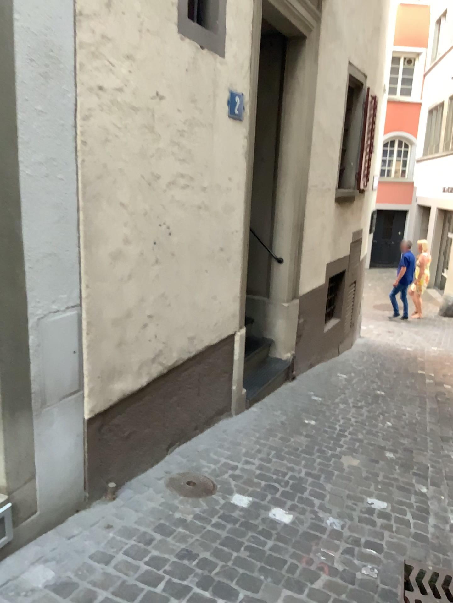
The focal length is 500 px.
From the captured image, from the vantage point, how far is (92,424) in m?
2.42

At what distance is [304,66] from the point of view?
14.9ft

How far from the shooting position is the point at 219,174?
10.6ft

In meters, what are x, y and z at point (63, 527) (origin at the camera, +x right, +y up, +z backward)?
(-0.70, -1.01, -2.18)

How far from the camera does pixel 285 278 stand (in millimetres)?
4988

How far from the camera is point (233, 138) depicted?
11.0 ft

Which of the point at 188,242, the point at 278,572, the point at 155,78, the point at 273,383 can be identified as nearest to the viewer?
the point at 278,572

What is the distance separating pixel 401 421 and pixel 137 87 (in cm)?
328

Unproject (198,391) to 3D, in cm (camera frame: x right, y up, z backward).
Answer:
(-18, -65, -341)

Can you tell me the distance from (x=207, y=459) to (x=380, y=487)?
102 cm

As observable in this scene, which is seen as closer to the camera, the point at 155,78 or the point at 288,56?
the point at 155,78

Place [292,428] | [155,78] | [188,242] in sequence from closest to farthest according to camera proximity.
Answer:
1. [155,78]
2. [188,242]
3. [292,428]

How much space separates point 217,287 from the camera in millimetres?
3438

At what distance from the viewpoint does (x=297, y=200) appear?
4.80m

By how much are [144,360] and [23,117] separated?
4.56ft

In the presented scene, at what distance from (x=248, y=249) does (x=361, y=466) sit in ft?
7.86

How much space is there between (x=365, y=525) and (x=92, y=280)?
181 cm

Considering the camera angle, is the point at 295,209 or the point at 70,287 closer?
the point at 70,287

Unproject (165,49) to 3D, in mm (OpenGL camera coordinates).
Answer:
(-297, 1210, -2484)

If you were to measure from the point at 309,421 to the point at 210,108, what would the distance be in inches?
92.4

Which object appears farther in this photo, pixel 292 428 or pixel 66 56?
pixel 292 428

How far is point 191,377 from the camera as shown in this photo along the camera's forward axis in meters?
3.29

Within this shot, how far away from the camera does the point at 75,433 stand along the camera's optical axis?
2.29m
